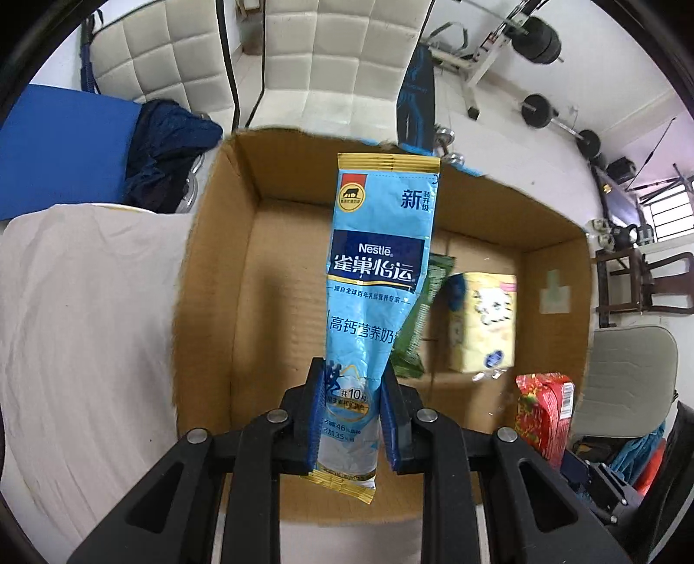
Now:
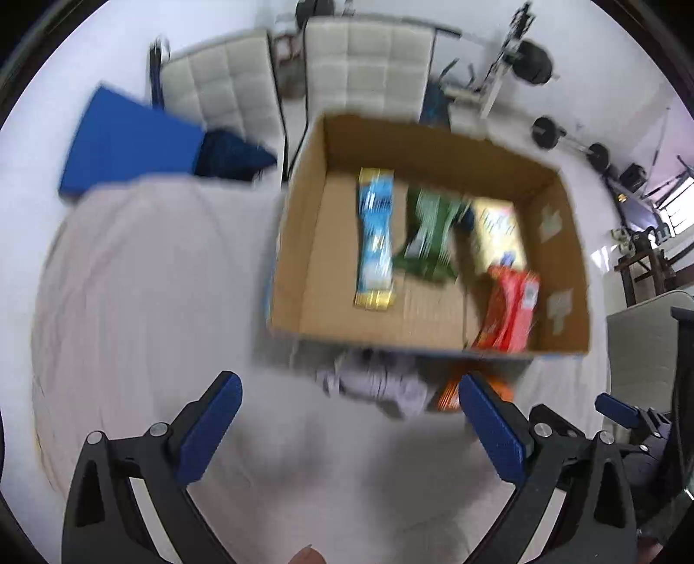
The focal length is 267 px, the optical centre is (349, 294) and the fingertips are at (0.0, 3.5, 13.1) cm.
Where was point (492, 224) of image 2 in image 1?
[486, 308]
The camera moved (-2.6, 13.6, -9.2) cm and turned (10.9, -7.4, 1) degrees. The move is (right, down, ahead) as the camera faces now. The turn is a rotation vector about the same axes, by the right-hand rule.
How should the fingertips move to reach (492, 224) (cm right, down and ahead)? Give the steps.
In image 1: (486, 308)
Lens distortion: too large to triangulate
Depth ≈ 28.2 cm
Right of the camera ≈ 17.3 cm
Down from the camera ≈ -8.4 cm
Offset = (right, down, depth) − fingertips = (17.3, -8.4, 28.2) − (0.0, 3.5, 13.1) = (17.3, -11.9, 15.1) cm
Between the fingers? no
